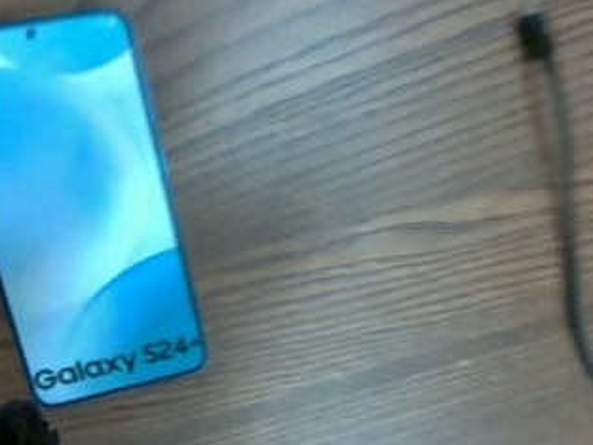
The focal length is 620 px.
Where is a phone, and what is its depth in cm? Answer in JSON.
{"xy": [48, 96], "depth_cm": 24.4}
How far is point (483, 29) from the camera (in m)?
0.293
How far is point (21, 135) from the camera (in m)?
0.244
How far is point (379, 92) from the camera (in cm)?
28.5
